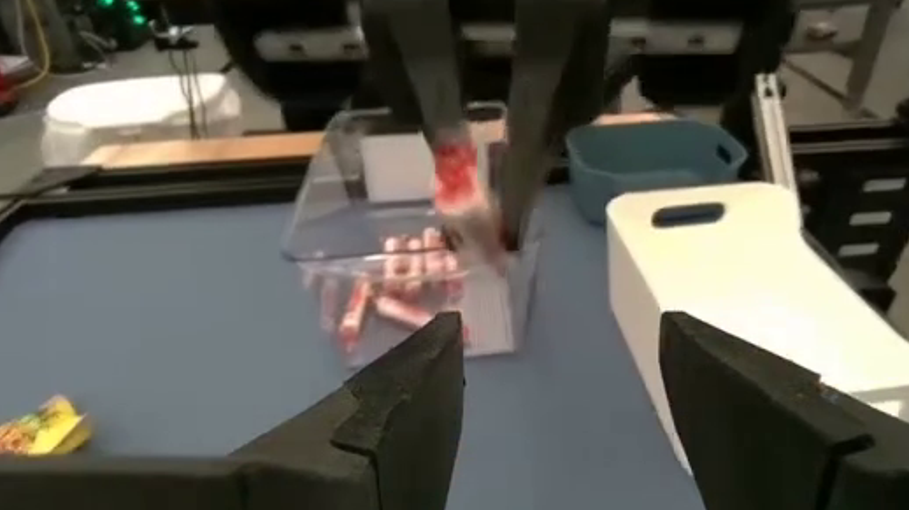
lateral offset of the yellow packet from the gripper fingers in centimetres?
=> It's 27.3 centimetres left.
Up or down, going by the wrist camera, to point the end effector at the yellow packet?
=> Shift down, then it points at the yellow packet.
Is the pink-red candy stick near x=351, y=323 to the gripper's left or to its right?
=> That's left.
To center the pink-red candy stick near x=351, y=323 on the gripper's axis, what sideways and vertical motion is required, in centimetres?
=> Go 11.1 centimetres left and 11.1 centimetres down.
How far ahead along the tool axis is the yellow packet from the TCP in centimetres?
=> 17.0 centimetres more.
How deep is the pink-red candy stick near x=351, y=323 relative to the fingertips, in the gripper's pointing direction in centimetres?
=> About 22.4 centimetres, forward only.
